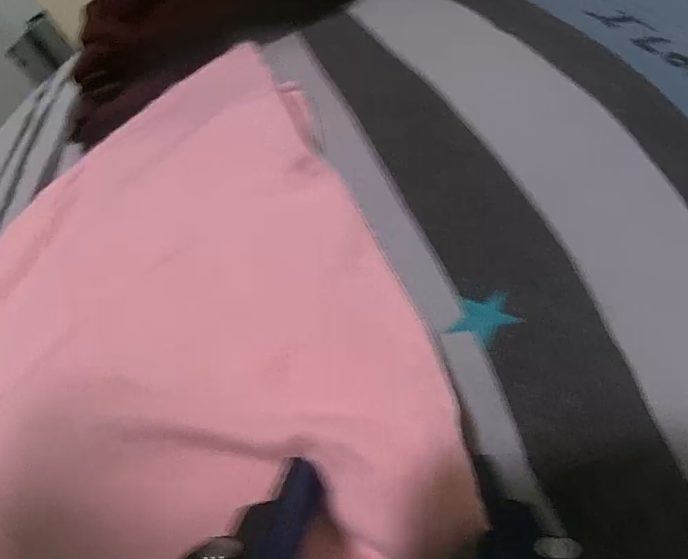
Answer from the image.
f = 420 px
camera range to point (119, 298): 17 centimeters
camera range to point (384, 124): 17 centimeters
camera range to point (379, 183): 15 centimeters
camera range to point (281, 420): 11 centimeters
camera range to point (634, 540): 7 centimeters
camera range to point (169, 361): 14 centimeters
